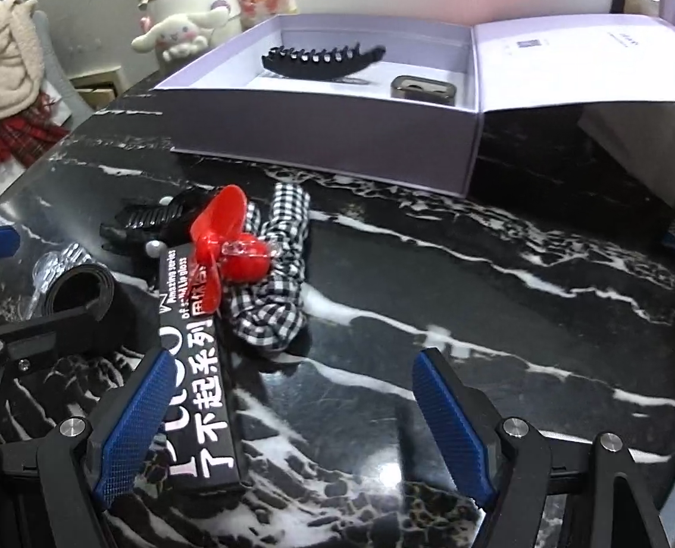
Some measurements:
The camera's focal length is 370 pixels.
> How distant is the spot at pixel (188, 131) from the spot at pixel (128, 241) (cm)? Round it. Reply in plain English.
A string stretched from the spot at pixel (128, 241) to the spot at pixel (188, 131) would measure 11 cm.
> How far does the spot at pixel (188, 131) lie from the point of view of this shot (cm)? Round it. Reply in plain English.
The depth of the spot at pixel (188, 131) is 24 cm.
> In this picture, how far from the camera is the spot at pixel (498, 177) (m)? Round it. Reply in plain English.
The camera is separated from the spot at pixel (498, 177) by 0.23 m.
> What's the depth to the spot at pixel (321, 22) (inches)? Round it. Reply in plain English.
Looking through the camera, the spot at pixel (321, 22) is about 13 in away.
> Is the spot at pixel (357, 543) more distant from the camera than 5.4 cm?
yep
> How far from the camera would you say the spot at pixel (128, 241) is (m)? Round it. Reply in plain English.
The spot at pixel (128, 241) is at a depth of 0.17 m.
